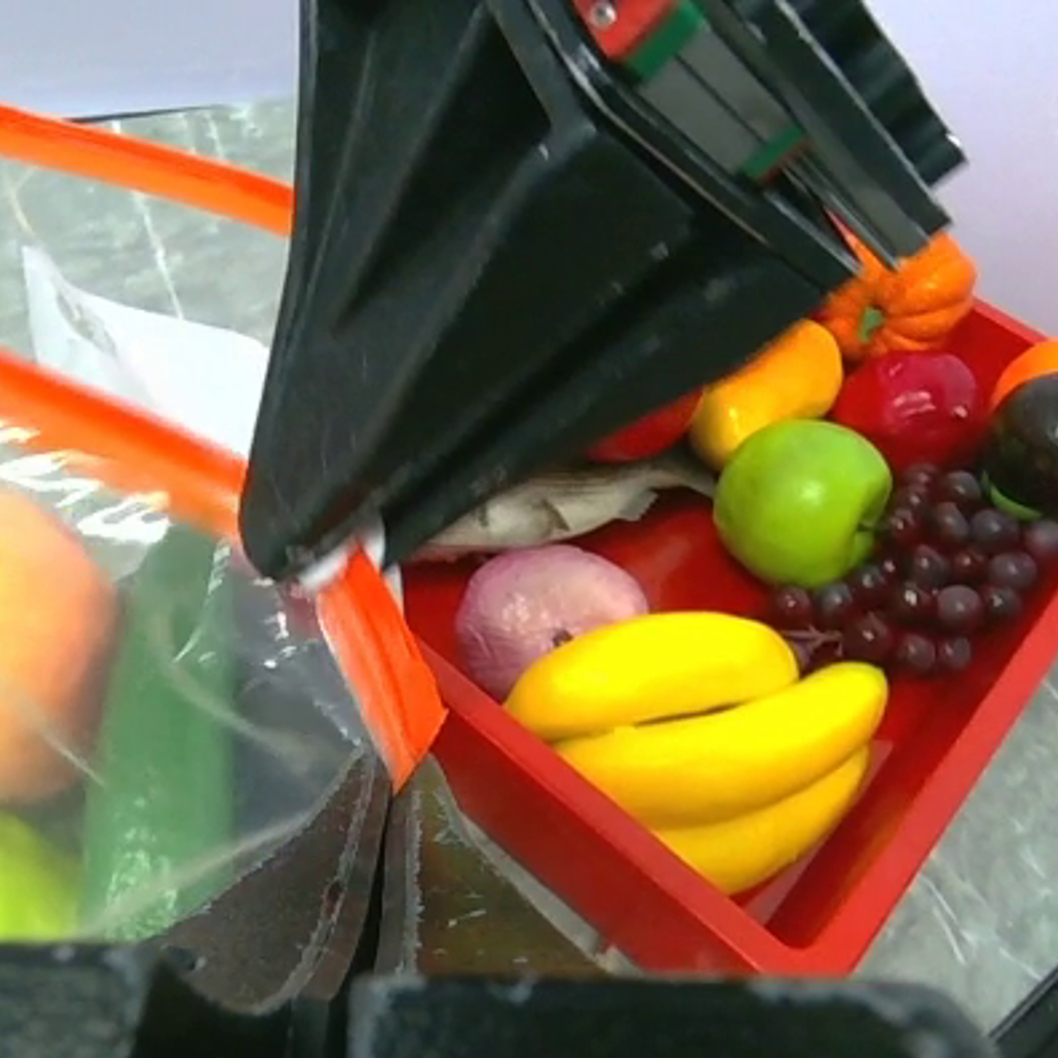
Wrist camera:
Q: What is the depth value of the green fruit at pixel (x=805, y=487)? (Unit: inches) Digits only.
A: 18.1
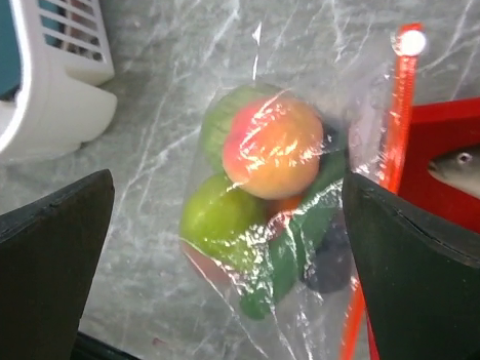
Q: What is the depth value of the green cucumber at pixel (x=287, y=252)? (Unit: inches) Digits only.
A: 12.1
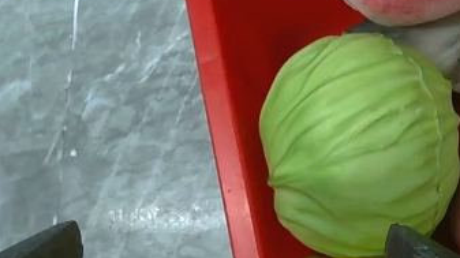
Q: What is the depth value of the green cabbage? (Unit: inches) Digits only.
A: 7.7
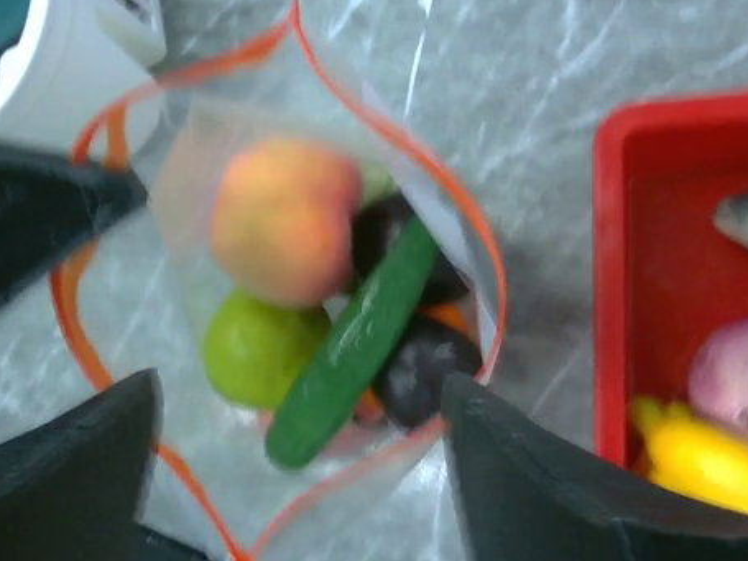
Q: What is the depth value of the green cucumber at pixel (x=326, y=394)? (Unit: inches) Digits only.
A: 11.4
